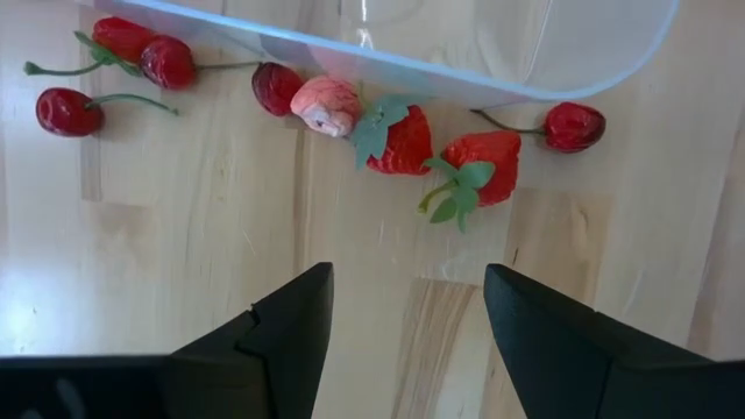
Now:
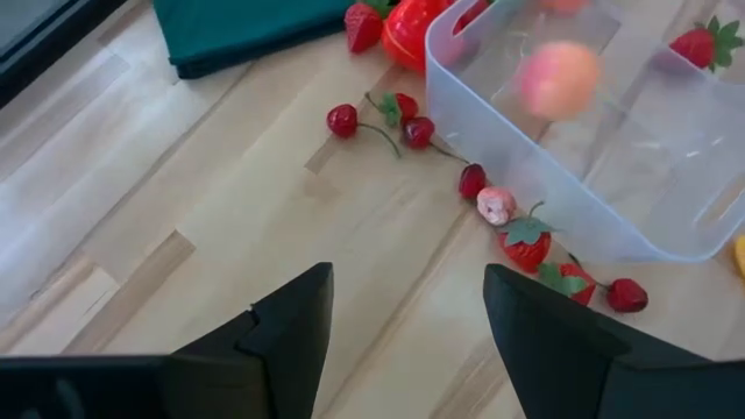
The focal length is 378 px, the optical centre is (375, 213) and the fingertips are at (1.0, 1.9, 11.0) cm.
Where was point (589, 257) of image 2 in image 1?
[496, 102]
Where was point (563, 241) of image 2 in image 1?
[452, 97]
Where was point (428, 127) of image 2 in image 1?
[172, 46]
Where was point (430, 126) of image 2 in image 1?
[172, 43]
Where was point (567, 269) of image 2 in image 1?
[462, 150]
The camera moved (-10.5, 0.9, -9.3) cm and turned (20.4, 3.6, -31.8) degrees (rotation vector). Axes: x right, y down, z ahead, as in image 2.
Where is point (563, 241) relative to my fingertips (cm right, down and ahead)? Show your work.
In image 1: (452, 97)
Lens distortion: small
Corrected for the turn = (452, 97) rotated by (-20.4, -3.6, 31.8) degrees = (439, 278)
Parallax in x = 439 - 563 = -124 px
Pixels from centre = 439 - 375 = 64 px
Depth = (focal length × move right - pixels from centre × move ahead) / parallax = (378 × (-10.5) - 64 × (-9.3)) / (-124) = (-3969 - (-595.2)) / (-124) = -3373.8 / (-124) = 27.2 cm
Right of the camera = (x - centre x) × depth / focal length = (563 - 375) × 27.2 / 378 = 13.5 cm
Down from the camera = (y - centre y) × depth / focal length = (241 - 213) × 27.2 / 378 = 2.0 cm
Offset = (right, down, depth) - fingertips = (13.5, 2.0, 27.2) - (1.0, 1.9, 11.0) = (12.5, 0.1, 16.2) cm
Between the fingers? no
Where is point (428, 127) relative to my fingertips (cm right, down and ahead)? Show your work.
In image 1: (172, 46)
Lens distortion: small
Corrected for the turn = (172, 46) rotated by (-20.4, -3.6, 31.8) degrees = (243, 105)
Parallax in x = 243 - 428 = -185 px
Pixels from centre = 243 - 375 = -132 px
Depth = (focal length × move right - pixels from centre × move ahead) / parallax = (378 × (-10.5) - (-132) × (-9.3)) / (-185) = (-3969 - 1227.6) / (-185) = -5196.6 / (-185) = 28.1 cm
Right of the camera = (x - centre x) × depth / focal length = (428 - 375) × 28.1 / 378 = 3.9 cm
Down from the camera = (y - centre y) × depth / focal length = (127 - 213) × 28.1 / 378 = -6.4 cm
Offset = (right, down, depth) - fingertips = (3.9, -6.4, 28.1) - (1.0, 1.9, 11.0) = (2.9, -8.3, 17.1) cm
Between the fingers? no
